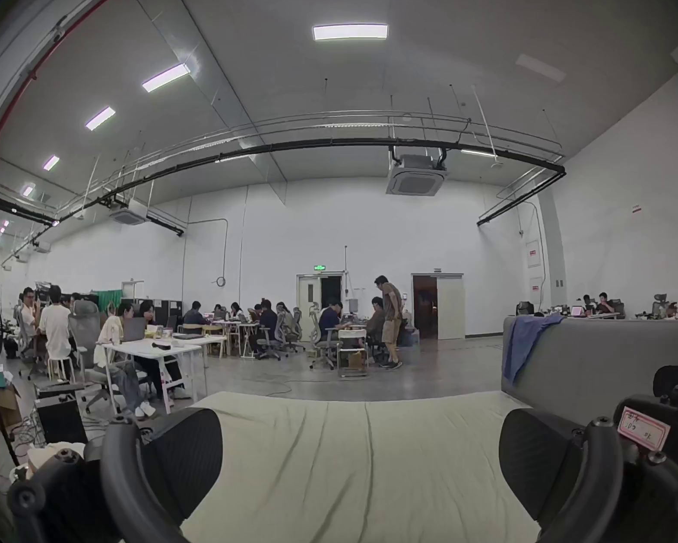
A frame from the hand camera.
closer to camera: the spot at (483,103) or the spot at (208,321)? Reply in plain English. In the depth comparison of the spot at (483,103) and the spot at (208,321), the closer one is the spot at (483,103).
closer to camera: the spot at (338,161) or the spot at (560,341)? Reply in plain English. In the depth comparison of the spot at (338,161) and the spot at (560,341), the closer one is the spot at (560,341).
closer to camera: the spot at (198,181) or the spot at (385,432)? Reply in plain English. In the depth comparison of the spot at (198,181) and the spot at (385,432), the closer one is the spot at (385,432).
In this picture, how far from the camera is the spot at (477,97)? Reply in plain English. The camera is separated from the spot at (477,97) by 3.83 m.
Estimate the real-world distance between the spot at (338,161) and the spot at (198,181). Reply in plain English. The spot at (198,181) lies at a distance from the spot at (338,161) of about 5.01 m.
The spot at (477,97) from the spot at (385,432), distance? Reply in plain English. distance from the spot at (477,97) to the spot at (385,432) is roughly 5.96 m
